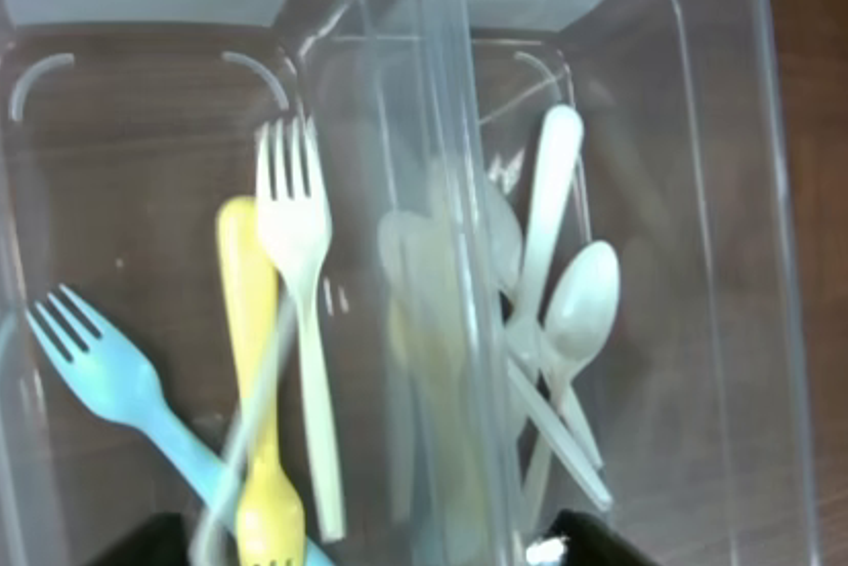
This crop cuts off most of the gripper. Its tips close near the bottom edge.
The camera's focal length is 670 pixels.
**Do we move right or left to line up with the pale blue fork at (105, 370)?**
left

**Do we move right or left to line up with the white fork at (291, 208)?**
left

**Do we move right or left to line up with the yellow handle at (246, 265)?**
left

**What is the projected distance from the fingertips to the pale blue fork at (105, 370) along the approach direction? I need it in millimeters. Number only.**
125

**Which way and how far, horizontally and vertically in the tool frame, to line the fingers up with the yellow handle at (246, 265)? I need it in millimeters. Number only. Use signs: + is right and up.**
(-49, -23)

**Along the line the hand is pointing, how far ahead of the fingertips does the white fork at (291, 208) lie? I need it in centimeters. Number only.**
17.6

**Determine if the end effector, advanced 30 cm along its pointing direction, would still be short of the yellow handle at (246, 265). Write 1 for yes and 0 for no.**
0

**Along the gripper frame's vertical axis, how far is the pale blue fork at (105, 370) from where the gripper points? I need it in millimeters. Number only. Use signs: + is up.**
-47

